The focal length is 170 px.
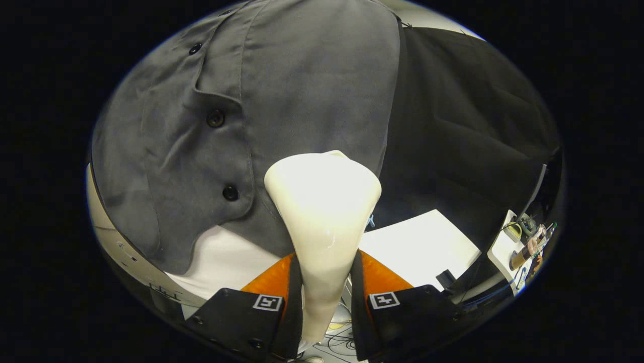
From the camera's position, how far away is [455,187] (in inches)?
29.41

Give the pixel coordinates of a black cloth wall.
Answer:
(464, 116)

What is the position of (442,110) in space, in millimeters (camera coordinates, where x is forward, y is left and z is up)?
(689, -696, 491)

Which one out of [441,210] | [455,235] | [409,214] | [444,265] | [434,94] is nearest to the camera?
[444,265]

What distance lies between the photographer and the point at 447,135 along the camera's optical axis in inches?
28.16

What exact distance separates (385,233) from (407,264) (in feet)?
0.576

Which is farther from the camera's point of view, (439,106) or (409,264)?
(439,106)

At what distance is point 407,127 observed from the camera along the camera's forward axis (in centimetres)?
90.8

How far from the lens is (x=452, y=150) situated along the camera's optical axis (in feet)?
2.346

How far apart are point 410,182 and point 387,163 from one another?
21.7 cm

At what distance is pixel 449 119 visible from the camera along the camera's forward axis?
67.2 centimetres

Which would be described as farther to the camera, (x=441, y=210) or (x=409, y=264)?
(x=441, y=210)

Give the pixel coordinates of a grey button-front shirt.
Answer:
[282, 101]

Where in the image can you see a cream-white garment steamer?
[323,212]

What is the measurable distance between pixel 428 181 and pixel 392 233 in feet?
1.737

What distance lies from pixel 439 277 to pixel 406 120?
99.9 cm

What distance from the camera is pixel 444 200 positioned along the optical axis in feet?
2.693

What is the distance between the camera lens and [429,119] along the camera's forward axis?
0.778 metres

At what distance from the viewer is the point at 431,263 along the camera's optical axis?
1.494ft

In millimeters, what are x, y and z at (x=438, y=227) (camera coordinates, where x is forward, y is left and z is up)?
(621, -557, -246)
